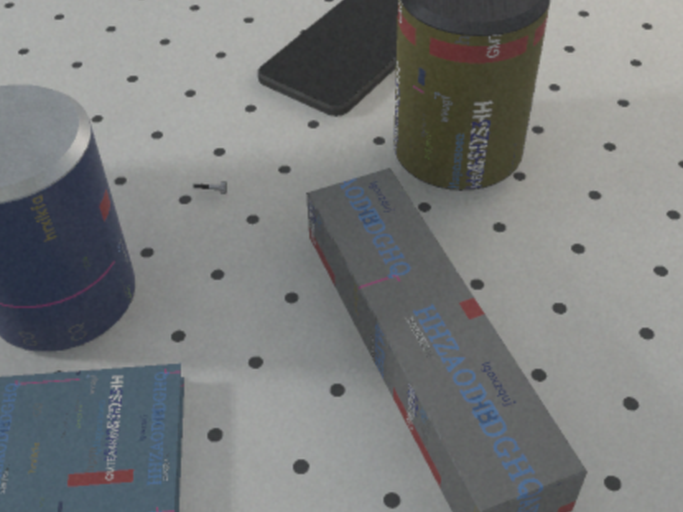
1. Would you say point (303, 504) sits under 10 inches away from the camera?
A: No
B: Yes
A
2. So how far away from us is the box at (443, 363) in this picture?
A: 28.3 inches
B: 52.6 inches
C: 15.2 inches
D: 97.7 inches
C
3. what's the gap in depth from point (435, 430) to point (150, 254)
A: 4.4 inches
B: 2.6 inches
A
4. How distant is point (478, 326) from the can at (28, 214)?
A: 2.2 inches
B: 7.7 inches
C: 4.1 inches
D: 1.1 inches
B
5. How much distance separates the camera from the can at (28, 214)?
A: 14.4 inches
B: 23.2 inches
A
